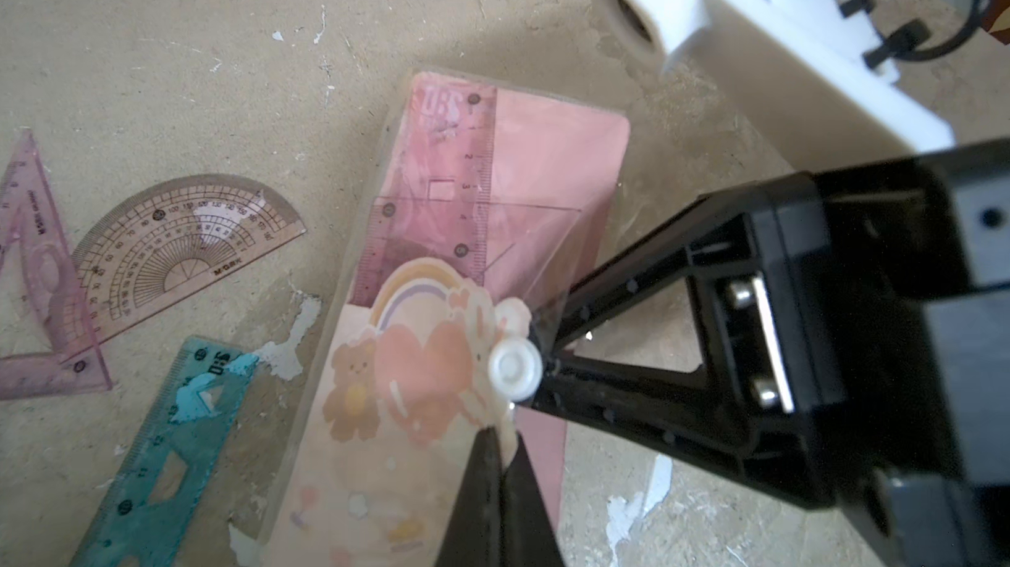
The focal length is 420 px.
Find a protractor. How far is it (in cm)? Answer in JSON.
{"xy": [191, 230], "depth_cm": 18.8}
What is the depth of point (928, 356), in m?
0.067
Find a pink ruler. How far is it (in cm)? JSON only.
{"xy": [21, 222], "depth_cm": 17.9}
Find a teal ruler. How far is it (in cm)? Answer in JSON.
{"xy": [129, 546], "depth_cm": 14.1}
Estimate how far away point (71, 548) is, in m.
0.139
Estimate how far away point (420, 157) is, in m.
0.134
